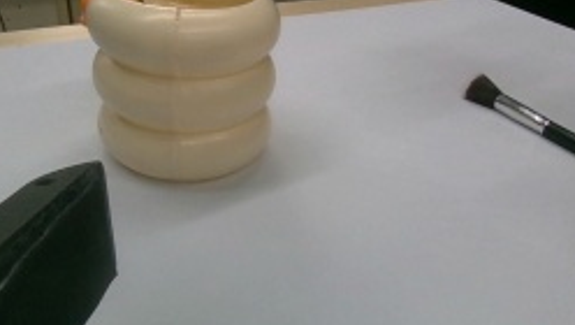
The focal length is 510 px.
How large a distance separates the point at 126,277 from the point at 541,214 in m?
0.233

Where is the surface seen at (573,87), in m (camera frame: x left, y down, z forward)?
(-0.268, -0.070, 0.459)

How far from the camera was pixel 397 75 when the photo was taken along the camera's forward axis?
44.6cm

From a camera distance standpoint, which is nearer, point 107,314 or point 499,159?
point 107,314

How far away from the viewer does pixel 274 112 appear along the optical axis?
1.208 feet

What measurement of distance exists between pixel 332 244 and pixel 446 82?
24.7 cm

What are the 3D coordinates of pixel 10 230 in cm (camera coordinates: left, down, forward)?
(3.6, 0.9, 6.7)

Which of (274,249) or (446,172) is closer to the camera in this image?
(274,249)

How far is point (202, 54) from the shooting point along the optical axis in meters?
0.241

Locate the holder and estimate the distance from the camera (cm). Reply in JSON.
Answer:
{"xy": [186, 77], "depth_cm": 25.0}

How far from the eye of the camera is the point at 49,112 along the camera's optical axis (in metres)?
0.339

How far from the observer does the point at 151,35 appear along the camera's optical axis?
237 mm

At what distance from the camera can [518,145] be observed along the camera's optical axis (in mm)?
360

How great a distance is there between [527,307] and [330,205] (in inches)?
4.35

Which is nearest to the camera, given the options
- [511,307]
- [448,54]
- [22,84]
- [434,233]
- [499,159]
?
[511,307]

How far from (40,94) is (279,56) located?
19.9 centimetres

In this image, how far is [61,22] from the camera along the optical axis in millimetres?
1476

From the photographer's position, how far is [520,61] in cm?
50.3
